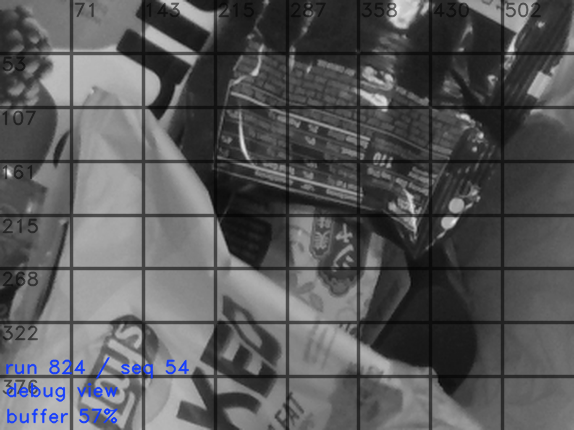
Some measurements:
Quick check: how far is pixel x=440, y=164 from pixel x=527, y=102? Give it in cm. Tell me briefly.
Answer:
distance from pixel x=440, y=164 to pixel x=527, y=102 is roughly 3.1 cm
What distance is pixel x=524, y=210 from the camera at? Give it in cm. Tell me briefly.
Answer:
Pixel x=524, y=210 sits 35.2 cm from the camera.
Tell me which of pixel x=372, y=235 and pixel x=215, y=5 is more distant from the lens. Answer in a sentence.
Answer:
Between pixel x=215, y=5 and pixel x=372, y=235, the one that lies farther from the camera is pixel x=372, y=235.
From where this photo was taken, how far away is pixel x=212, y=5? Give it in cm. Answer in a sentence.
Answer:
The estimated depth of pixel x=212, y=5 from the camera is 28.3 cm.
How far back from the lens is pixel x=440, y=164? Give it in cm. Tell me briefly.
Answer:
Pixel x=440, y=164 is at a depth of 29.4 cm.
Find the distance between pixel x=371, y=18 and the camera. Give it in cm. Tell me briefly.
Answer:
Pixel x=371, y=18 has a depth from the camera of 28.1 cm.
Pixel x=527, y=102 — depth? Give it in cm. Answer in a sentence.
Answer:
The distance between the camera and pixel x=527, y=102 comes out to 29.3 cm.
